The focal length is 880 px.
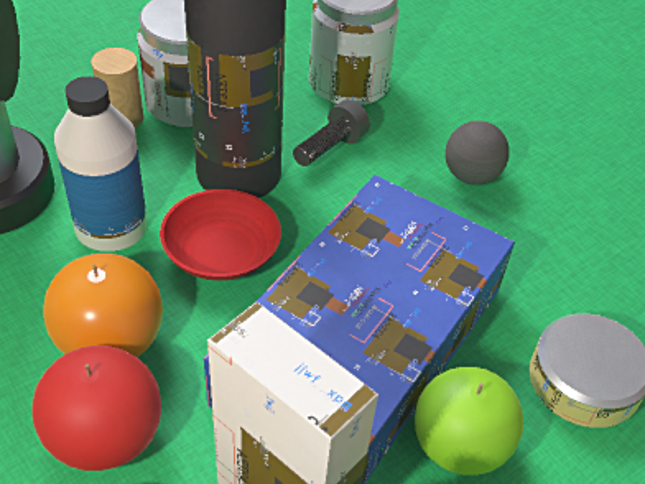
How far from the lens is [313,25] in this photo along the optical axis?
2.737 ft

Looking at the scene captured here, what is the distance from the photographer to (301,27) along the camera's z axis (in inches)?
37.77

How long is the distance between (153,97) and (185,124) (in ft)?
0.119

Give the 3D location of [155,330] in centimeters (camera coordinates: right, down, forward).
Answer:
(-11.9, 6.3, 62.9)

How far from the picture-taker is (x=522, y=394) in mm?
653

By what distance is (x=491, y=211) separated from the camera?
2.574 feet

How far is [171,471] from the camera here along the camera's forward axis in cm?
59.4

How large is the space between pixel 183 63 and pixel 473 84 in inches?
11.93

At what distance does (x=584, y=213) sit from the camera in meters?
0.790

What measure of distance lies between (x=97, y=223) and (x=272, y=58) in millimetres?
188

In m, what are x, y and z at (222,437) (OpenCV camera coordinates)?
(-0.061, 0.119, 0.535)

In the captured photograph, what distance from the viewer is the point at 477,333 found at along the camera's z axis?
0.690 m

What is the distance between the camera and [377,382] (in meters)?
0.581

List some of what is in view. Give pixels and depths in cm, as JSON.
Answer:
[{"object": "jar", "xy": [352, 35], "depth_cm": 80.7}, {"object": "can", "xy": [591, 371], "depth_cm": 62.8}, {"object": "box", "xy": [283, 417], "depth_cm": 45.8}]
